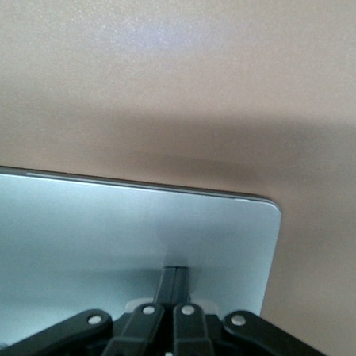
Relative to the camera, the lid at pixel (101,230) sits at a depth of 0.156 m.
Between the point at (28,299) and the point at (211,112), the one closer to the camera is the point at (211,112).
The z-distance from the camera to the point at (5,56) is 0.141 m.
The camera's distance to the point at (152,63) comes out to 0.140 m.
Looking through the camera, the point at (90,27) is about 0.136 m away.
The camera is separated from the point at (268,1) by 0.130 m.
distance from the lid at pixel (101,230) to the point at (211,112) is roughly 0.079 m
